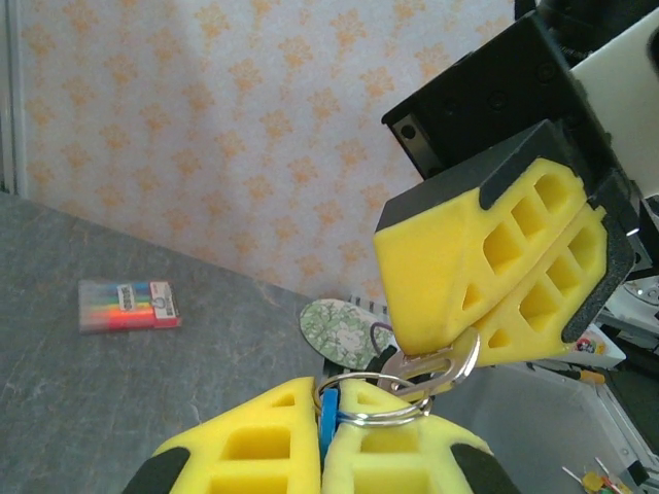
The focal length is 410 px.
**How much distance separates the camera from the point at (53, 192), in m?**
0.818 m

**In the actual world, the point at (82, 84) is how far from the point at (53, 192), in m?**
0.240 m

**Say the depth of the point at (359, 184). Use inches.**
29.3 in

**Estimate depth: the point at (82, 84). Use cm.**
71.5 cm

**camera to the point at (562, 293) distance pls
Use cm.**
10.7 cm

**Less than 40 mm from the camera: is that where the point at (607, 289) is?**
no

